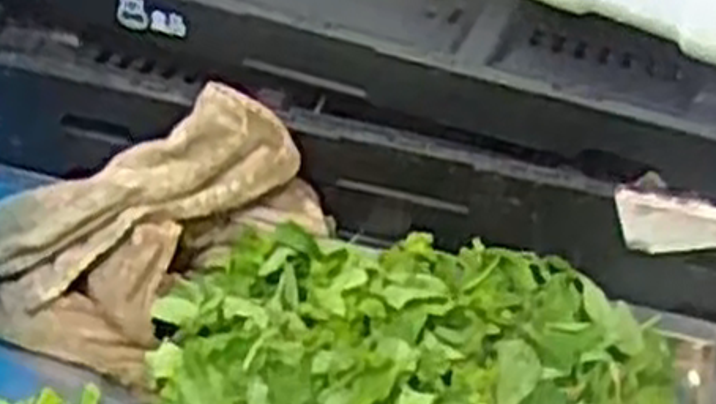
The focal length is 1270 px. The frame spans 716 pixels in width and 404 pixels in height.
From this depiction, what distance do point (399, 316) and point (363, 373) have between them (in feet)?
0.13

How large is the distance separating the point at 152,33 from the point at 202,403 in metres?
0.25

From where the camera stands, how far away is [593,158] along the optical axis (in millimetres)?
732

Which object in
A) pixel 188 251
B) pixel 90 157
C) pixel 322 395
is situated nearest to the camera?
pixel 322 395

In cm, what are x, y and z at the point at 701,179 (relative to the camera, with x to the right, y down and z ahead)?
(19.8, -1.3, 72.4)

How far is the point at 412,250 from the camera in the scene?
0.76 metres

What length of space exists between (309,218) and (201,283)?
80 mm

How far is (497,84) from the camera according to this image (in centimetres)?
72.4

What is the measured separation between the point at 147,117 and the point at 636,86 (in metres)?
0.29

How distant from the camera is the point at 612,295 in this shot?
76.4 centimetres

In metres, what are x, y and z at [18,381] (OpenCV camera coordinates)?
(-0.192, 0.101, 0.723)

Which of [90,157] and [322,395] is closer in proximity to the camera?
[322,395]

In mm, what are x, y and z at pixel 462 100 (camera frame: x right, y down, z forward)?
(61, -59, 738)

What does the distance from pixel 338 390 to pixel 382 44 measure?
0.21 m

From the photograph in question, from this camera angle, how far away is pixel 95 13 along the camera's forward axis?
790mm

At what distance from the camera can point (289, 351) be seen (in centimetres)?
66.0

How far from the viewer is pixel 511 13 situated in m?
0.77

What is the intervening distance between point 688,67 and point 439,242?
0.18m

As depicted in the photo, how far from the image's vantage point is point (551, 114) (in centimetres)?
72.2

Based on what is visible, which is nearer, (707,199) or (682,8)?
(707,199)

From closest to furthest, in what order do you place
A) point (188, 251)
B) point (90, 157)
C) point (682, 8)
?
point (188, 251) → point (90, 157) → point (682, 8)

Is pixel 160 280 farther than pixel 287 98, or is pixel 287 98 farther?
pixel 287 98

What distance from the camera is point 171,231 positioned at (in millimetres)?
700
